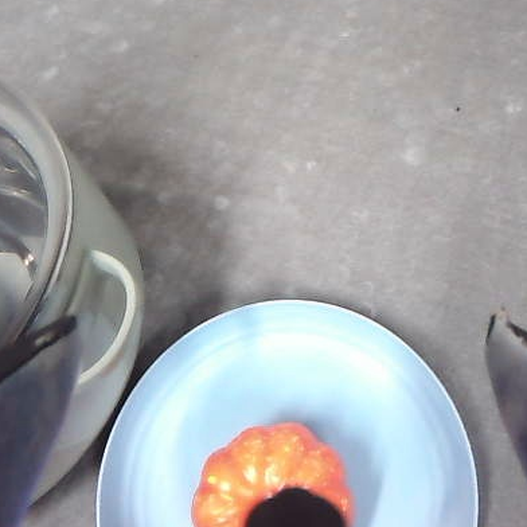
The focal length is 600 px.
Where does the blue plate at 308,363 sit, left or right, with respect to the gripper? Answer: right
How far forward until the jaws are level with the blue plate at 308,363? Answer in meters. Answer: around 0.199m
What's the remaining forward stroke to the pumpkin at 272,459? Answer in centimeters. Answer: around 11.7cm
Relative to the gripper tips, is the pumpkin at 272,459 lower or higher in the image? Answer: lower
